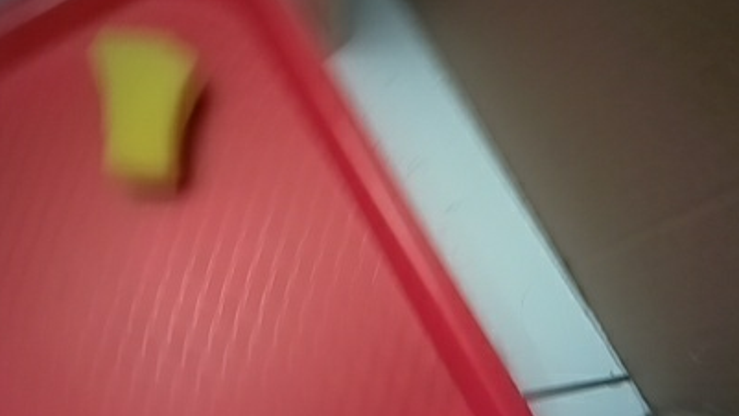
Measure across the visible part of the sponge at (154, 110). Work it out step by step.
Physical size ≈ 3.3 cm
Edges: (104, 110), (190, 110)
Size in pixels = 190 - 104 = 86 px
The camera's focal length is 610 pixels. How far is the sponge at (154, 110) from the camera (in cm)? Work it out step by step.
Distance = focal length × physical size / size in pixels = 610 × 3.3 / 86 = 23.4 cm
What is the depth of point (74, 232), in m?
0.255
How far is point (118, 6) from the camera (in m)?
0.265
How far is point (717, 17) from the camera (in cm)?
12.6
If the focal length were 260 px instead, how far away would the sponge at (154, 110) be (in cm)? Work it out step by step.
Distance = focal length × physical size / size in pixels = 260 × 3.3 / 86 = 10.0 cm
